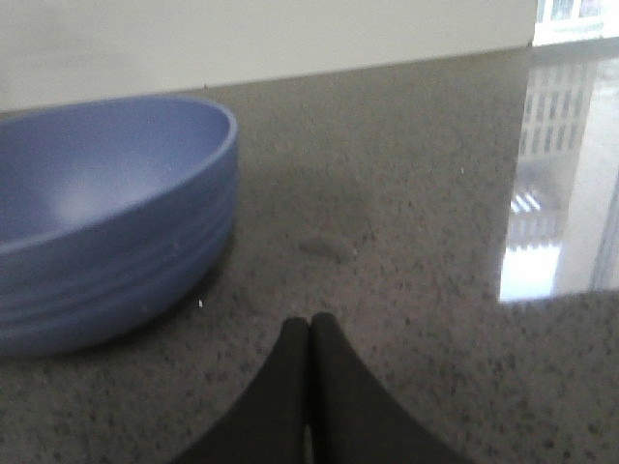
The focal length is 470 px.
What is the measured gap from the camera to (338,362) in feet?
0.292

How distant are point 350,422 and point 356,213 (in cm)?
19.7

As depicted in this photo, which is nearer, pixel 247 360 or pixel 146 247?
pixel 146 247

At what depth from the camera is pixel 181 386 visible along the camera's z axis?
171mm

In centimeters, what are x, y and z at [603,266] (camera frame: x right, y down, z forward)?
(12.4, 1.9, 20.5)

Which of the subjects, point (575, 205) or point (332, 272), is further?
point (575, 205)

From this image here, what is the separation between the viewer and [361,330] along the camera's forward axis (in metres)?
0.186

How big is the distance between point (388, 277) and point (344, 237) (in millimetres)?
40

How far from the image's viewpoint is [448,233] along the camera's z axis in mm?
237

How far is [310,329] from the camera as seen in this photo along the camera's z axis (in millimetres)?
104

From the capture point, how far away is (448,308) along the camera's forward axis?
0.628ft

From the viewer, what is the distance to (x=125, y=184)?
0.251m

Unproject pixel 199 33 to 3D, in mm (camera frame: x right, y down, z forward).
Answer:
(-122, -203, 514)

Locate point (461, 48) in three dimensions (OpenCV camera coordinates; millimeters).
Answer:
(168, -197, 541)

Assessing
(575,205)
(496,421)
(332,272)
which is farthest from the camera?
(575,205)

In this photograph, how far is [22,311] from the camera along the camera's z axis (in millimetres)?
136

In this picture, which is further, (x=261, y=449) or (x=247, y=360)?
(x=247, y=360)

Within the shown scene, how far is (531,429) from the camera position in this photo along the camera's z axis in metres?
0.144

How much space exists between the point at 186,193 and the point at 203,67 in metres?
0.423

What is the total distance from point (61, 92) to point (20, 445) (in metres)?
0.476

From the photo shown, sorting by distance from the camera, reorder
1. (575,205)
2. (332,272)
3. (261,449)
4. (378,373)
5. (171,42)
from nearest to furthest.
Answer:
(261,449) < (378,373) < (332,272) < (575,205) < (171,42)

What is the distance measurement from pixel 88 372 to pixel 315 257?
0.107m

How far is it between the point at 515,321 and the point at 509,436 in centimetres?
5.1
